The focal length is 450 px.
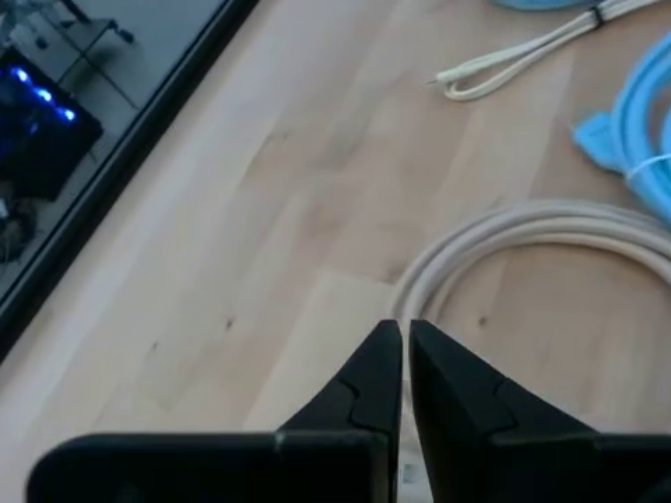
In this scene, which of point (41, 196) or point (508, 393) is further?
point (41, 196)

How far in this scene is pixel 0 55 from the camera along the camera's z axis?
199.7 centimetres

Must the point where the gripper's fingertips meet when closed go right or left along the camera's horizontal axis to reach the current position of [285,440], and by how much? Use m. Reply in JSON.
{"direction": "left", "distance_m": 0.020}

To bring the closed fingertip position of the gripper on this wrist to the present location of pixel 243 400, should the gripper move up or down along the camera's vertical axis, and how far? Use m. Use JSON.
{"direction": "down", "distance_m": 0.057}

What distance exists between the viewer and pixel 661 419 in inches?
6.23

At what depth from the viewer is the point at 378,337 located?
0.309ft

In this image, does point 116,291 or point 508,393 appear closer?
point 508,393

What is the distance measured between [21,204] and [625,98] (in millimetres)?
2580

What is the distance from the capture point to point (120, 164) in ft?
1.254

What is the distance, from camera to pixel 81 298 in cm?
33.1

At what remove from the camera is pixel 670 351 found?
16.8cm

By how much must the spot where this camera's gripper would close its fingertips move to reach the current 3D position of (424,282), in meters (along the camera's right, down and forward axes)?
(0.025, -0.006, 0.097)

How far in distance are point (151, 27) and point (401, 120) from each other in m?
3.076

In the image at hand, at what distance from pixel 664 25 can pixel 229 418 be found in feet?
1.056

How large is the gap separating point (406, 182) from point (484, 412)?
0.214m

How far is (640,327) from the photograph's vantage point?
17.6cm

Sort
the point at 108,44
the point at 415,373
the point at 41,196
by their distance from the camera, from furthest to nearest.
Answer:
the point at 108,44 → the point at 41,196 → the point at 415,373

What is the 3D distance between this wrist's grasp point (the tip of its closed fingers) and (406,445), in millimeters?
104

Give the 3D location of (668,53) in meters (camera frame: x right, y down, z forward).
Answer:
(0.163, -0.097, 0.211)

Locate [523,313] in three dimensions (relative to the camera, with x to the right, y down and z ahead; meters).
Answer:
(0.085, 0.028, 0.199)

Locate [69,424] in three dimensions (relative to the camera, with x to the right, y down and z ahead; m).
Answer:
(-0.159, 0.103, 0.275)

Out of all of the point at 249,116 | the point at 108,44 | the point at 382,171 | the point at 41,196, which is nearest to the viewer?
the point at 382,171

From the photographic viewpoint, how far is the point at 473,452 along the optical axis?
0.061 meters

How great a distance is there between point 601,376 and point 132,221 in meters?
0.326

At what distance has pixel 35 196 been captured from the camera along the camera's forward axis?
217.3 cm

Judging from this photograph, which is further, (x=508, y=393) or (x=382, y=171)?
(x=382, y=171)

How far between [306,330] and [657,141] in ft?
0.651
